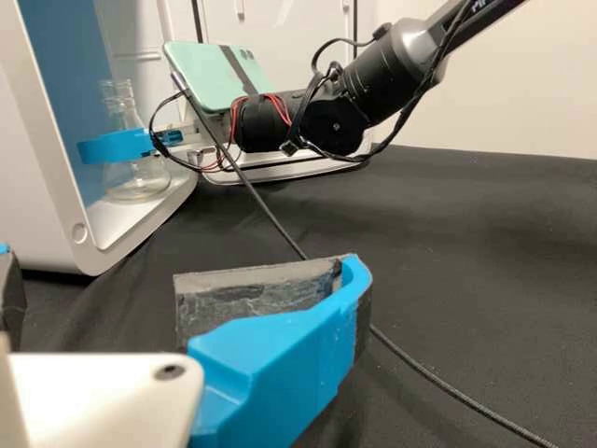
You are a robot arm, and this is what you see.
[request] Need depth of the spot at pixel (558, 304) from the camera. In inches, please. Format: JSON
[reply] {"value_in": 13.9}
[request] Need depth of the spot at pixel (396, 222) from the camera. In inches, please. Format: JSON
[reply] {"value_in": 19.3}
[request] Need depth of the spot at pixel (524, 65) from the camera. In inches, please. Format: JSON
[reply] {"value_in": 24.4}
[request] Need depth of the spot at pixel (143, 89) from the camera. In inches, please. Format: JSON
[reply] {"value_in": 21.3}
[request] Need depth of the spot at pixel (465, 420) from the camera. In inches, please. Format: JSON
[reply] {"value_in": 10.3}
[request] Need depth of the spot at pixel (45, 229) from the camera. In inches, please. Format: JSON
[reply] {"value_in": 14.8}
